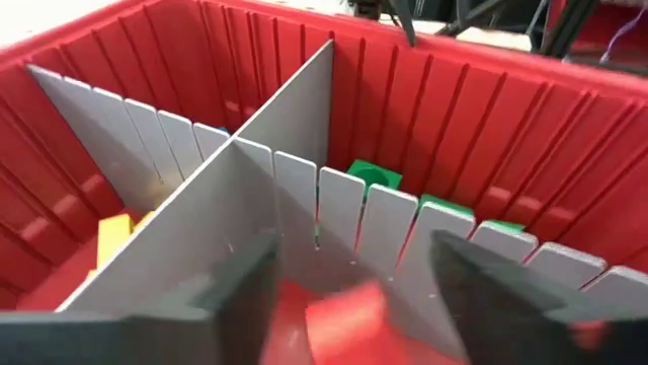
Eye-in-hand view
Where along the depth axis is the block located at (375, 175), counting from the camera?
=> 38.2 centimeters
hmm, the grey divider located at (568, 265)... left of my hand or right?
=> right
What distance along the pointing axis separates the jaws from the grey divider located at (568, 265)?
=> 4.9 centimeters
Left or right: which way must the jaws travel to line up with the block located at (375, 175)?
=> right
Give the up/down error between the gripper's forward axis and the grey divider located at (568, 265), measured in the wrist camera view.
=> down: 4.1 centimeters
